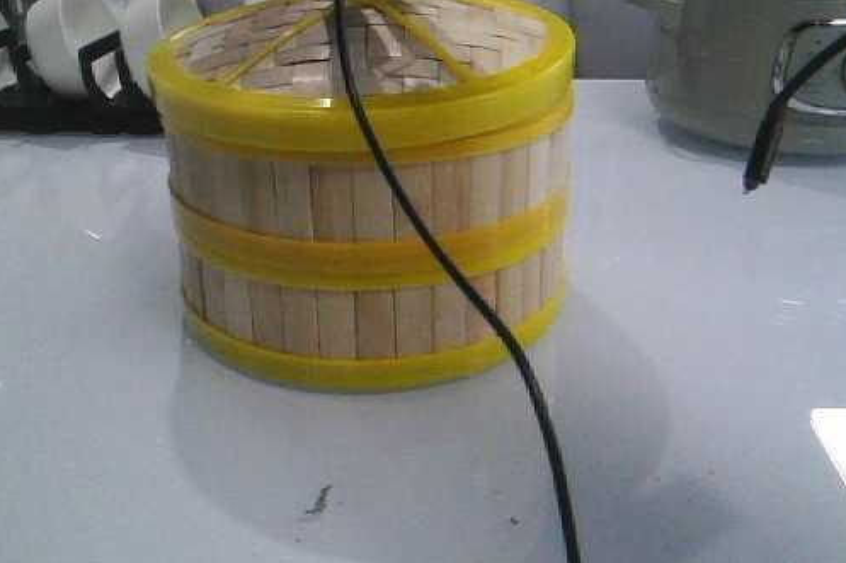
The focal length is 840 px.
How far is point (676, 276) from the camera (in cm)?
51.4
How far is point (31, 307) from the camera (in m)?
0.486
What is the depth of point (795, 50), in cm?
63.4
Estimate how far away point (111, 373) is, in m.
0.421
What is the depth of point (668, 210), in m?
0.612
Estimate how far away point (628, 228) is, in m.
0.579
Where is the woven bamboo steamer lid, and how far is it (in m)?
(443, 72), 0.373 m
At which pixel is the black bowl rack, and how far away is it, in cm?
(2, 92), 84.6 cm
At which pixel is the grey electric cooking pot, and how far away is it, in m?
(736, 22), 0.659 m
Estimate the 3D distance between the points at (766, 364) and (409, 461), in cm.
19.3
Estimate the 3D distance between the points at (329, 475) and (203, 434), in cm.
6.7
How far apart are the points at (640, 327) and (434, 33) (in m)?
0.194
